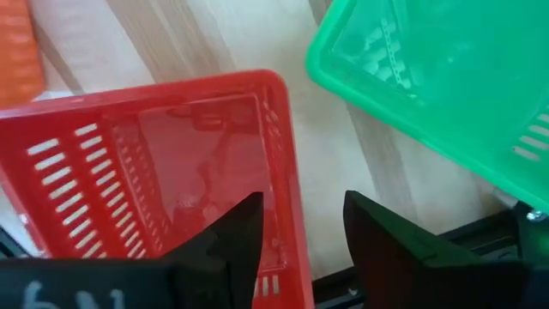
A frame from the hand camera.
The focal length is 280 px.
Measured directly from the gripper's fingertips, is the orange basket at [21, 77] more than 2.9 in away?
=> yes
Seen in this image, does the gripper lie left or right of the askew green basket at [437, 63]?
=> left
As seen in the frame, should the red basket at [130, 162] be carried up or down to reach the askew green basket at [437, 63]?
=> up
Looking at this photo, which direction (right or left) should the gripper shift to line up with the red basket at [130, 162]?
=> left
